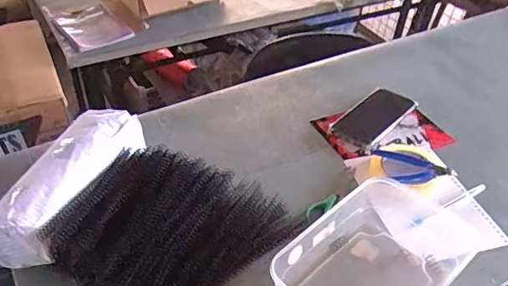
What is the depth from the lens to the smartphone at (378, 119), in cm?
80.9
